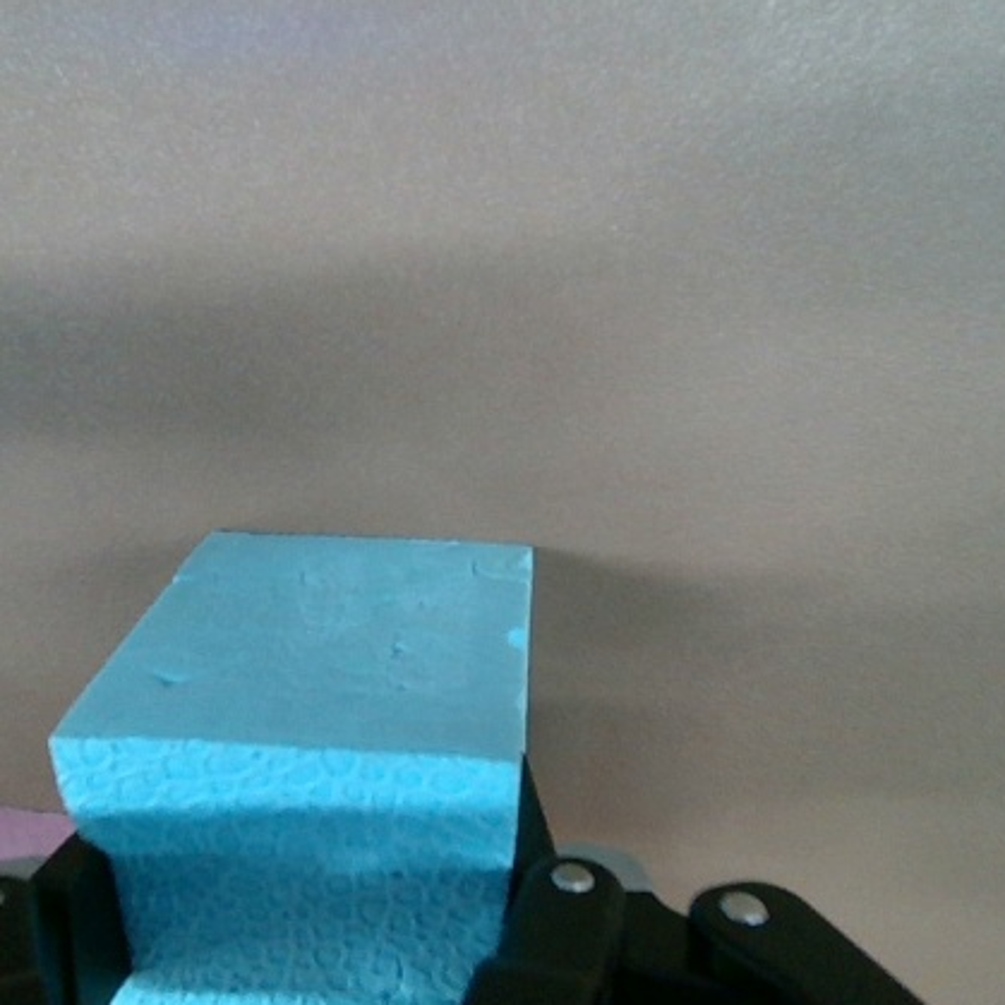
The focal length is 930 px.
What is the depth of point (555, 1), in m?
0.133
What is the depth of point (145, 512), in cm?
17.2
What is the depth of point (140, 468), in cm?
16.9
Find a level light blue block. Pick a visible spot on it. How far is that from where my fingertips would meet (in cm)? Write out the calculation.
Where the fingertips would meet: pixel (327, 792), depth: about 16.4 cm
Level light blue block: pixel (291, 761), depth: about 11.0 cm
Forward = object depth - fingertip depth = 11.0 - 16.4 = -5.4 cm
Right of the fingertips: about -0.1 cm
Down from the fingertips: about -2.3 cm
Straight-line distance = sqrt(forward^2 + right^2 + down^2) = sqrt((-5.4)^2 + (-0.1)^2 + (-2.3)^2) = 5.9 cm
